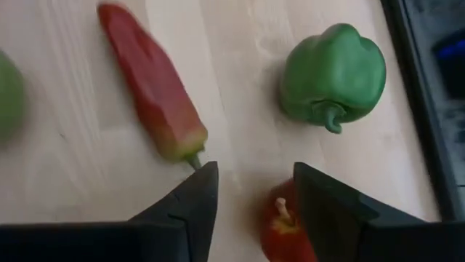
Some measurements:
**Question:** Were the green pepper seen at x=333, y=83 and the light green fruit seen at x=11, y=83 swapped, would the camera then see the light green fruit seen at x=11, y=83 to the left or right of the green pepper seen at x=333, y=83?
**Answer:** Right

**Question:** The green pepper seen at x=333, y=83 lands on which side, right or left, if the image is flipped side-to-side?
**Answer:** Left

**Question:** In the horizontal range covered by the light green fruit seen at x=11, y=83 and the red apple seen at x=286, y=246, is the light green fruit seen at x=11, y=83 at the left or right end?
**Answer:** Left

